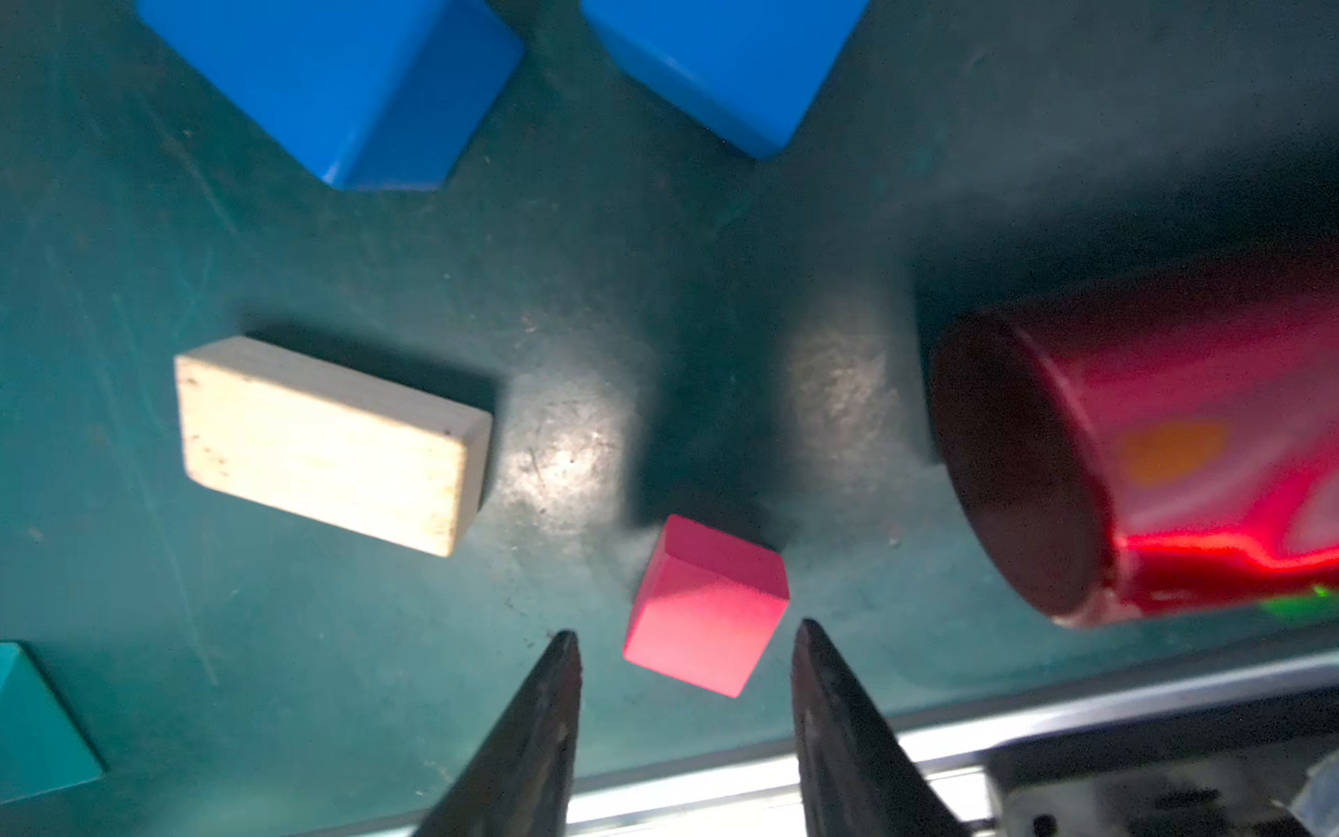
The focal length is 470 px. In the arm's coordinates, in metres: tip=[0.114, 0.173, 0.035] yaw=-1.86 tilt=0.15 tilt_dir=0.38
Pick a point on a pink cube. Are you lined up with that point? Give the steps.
Pink cube: at (713, 597)
Spot straight below the gripper: (672, 607)
Gap right in the picture ≈ 0.010 m
Gap up in the picture ≈ 0.003 m
Picture right, in the arm's axes = (cos(yaw), sin(yaw)) = (cos(-1.86), sin(-1.86)) = (-0.285, -0.958)
Picture up, in the arm's axes = (-sin(yaw), cos(yaw)) = (0.958, -0.285)
Move = gap right · picture right + gap up · picture up = 0.010 · (-0.285, -0.958) + 0.003 · (0.958, -0.285) = (0.000, -0.010) m
New position = tip + move = (0.114, 0.173) + (0.000, -0.010) = (0.114, 0.163) m
Length of the move = √(0.000² + (-0.010)²) = 0.010 m
Lined up (within 0.02 m)? 0.010 < 0.02, so yes
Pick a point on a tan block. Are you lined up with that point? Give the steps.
Tan block: at (309, 437)
Spot straight below the gripper: (672, 607)
Gap right in the picture ≈ -0.075 m
Gap up in the picture ≈ 0.036 m
Picture right, in the arm's axes = (cos(yaw), sin(yaw)) = (cos(-1.86), sin(-1.86)) = (-0.285, -0.958)
Picture up, in the arm's axes = (-sin(yaw), cos(yaw)) = (0.958, -0.285)
Move = gap right · picture right + gap up · picture up = -0.075 · (-0.285, -0.958) + 0.036 · (0.958, -0.285) = (0.056, 0.062) m
New position = tip + move = (0.114, 0.173) + (0.056, 0.062) = (0.170, 0.235) m
Length of the move = √(0.056² + 0.062²) = 0.084 m
Lined up (within 0.02 m)? 0.084 ≥ 0.02, so no
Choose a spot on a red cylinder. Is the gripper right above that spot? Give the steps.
Red cylinder: at (1137, 413)
Spot straight below the gripper: (672, 607)
Gap right in the picture ≈ 0.057 m
Gap up in the picture ≈ 0.057 m
Picture right, in the arm's axes = (cos(yaw), sin(yaw)) = (cos(-1.86), sin(-1.86)) = (-0.285, -0.958)
Picture up, in the arm's axes = (-sin(yaw), cos(yaw)) = (0.958, -0.285)
Move = gap right · picture right + gap up · picture up = 0.057 · (-0.285, -0.958) + 0.057 · (0.958, -0.285) = (0.038, -0.071) m
New position = tip + move = (0.114, 0.173) + (0.038, -0.071) = (0.152, 0.102) m
Length of the move = √(0.038² + (-0.071)²) = 0.081 m
Lined up (within 0.02 m)? 0.081 ≥ 0.02, so no
